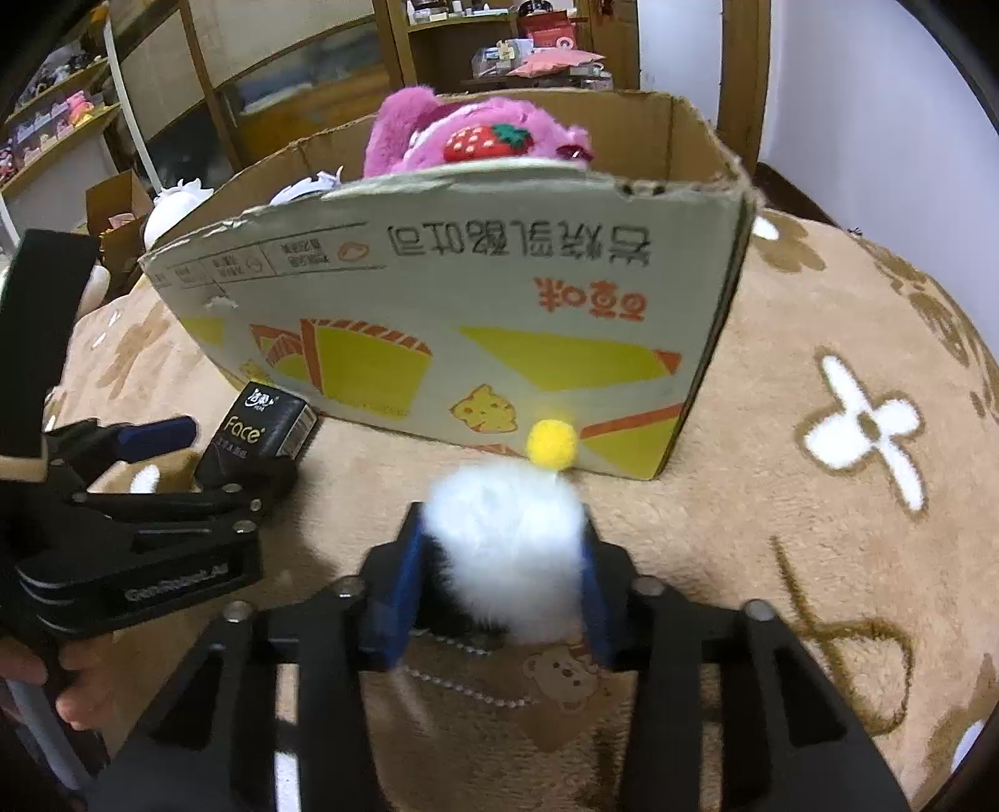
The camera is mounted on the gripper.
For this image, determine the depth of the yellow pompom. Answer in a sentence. The distance between the lens and the yellow pompom is 115 mm.
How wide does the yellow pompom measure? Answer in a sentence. The true width of the yellow pompom is 16 mm.
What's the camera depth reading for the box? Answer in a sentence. The image puts the box at a depth of 88 mm.
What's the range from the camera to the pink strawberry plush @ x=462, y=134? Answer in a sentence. The pink strawberry plush @ x=462, y=134 sits 70 mm from the camera.
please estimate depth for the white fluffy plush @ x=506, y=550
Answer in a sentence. The distance between the lens and the white fluffy plush @ x=506, y=550 is 96 mm.
